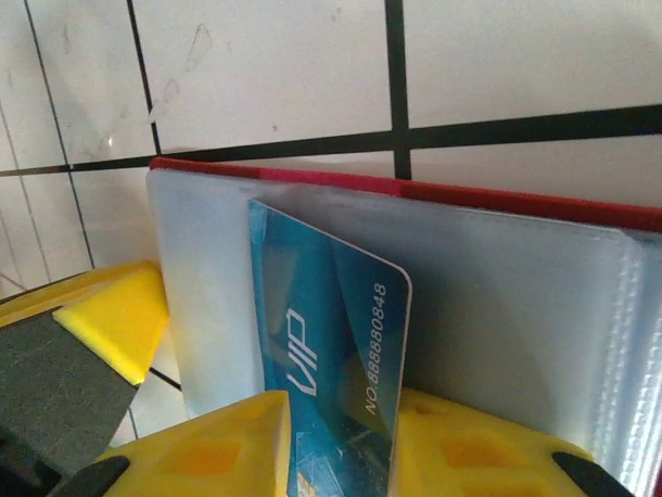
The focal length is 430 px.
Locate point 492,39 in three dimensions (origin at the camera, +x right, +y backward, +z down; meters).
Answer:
(0.026, -0.069, -0.033)

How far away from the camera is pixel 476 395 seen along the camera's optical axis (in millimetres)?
77

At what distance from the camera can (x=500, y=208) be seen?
7.4cm

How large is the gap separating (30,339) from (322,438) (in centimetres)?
9.2

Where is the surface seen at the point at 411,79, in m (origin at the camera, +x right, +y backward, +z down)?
(0.015, -0.079, -0.031)

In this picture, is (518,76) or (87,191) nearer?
(518,76)

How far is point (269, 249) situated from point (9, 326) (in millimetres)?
88

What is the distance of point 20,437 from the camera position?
0.405 ft

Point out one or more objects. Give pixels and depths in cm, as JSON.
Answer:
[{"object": "blue VIP credit card", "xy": [327, 315], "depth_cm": 8.3}, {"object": "card holder", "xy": [522, 201], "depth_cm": 7.1}]

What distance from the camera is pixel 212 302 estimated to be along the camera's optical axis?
0.433ft

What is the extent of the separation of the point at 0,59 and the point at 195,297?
0.722 feet

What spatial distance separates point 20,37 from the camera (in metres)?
0.214

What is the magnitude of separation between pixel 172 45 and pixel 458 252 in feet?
0.353

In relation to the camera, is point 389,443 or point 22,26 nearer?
point 389,443

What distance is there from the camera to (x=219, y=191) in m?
0.115

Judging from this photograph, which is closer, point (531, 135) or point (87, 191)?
point (531, 135)

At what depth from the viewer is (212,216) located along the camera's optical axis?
12.0cm

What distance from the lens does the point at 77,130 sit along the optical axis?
0.195 meters
